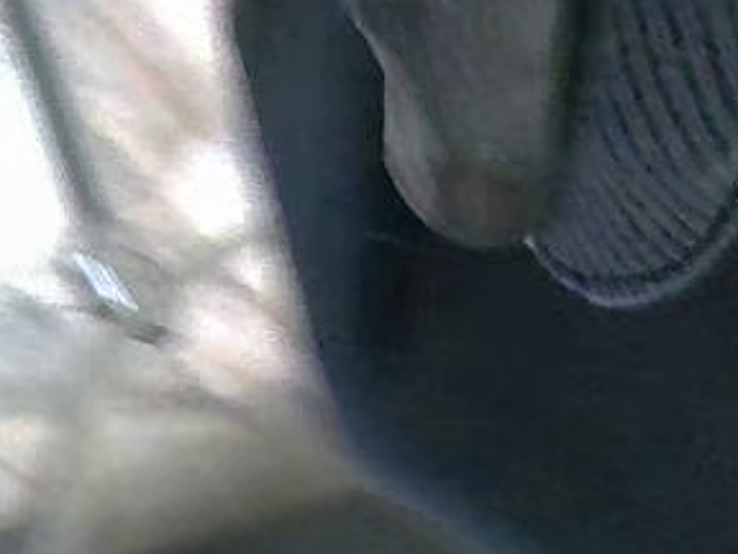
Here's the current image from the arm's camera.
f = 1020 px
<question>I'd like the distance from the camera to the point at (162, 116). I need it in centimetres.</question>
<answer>It's about 90.5 centimetres away.</answer>
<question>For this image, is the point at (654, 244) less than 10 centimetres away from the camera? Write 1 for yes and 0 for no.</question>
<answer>1</answer>
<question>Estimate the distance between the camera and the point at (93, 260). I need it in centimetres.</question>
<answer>Its depth is about 60.7 centimetres.</answer>
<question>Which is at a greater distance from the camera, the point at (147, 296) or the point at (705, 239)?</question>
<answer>It would be the point at (147, 296).</answer>
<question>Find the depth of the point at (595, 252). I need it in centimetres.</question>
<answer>Close to 8.5 centimetres.</answer>
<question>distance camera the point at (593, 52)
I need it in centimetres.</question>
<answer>Around 7.3 centimetres.</answer>
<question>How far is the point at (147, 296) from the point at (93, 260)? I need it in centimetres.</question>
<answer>They're about 3.5 centimetres apart.</answer>
